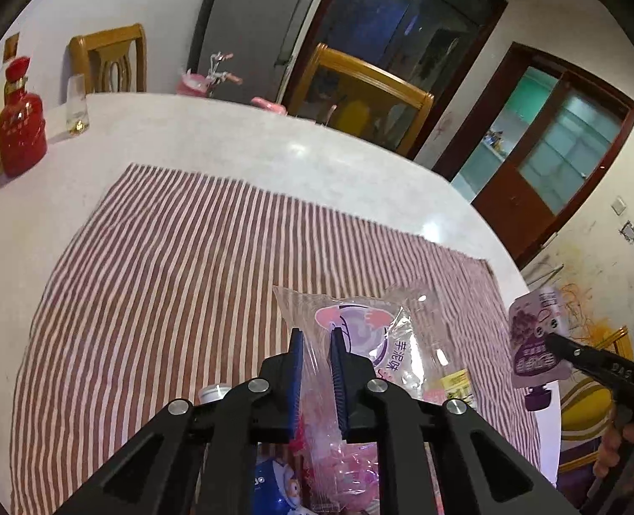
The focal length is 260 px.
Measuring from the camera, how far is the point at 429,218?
0.44 m

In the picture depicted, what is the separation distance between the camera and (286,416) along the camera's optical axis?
0.07m

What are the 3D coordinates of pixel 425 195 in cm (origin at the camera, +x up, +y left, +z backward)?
(13.3, -22.8, -50.5)

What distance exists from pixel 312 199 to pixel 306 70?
55.6cm

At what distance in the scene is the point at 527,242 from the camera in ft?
4.64

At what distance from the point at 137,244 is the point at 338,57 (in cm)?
73.9

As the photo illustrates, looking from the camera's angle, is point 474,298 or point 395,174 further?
point 395,174

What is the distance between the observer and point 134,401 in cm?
12.3

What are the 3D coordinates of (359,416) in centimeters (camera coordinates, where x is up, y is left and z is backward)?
(-4.7, -1.3, -6.7)

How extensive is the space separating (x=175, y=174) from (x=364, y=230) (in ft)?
0.83

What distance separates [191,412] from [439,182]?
70.2cm

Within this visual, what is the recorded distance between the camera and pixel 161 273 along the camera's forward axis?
192 mm

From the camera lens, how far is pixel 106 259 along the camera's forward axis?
0.581ft

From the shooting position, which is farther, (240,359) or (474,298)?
(474,298)

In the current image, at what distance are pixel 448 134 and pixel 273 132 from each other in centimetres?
264.6

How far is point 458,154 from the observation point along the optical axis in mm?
2450

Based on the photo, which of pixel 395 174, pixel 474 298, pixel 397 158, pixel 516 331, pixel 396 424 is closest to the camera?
pixel 396 424

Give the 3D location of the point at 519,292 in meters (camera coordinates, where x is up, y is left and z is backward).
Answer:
(-0.069, -0.429, -0.423)

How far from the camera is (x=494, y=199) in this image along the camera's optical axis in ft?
5.82

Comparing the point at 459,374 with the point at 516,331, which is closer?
the point at 459,374

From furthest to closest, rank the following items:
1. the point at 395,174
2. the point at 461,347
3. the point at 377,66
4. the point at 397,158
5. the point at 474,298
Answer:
the point at 377,66, the point at 397,158, the point at 395,174, the point at 474,298, the point at 461,347

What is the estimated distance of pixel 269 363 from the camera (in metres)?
0.09

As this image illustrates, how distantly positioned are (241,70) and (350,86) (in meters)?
1.05
